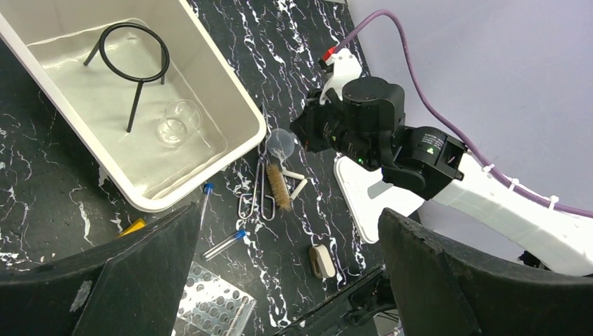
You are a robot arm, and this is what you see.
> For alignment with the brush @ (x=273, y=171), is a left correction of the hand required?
Yes
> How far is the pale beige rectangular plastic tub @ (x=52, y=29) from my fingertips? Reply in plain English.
Close to 44.3 cm.
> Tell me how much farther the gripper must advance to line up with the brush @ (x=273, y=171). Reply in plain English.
29.8 cm.
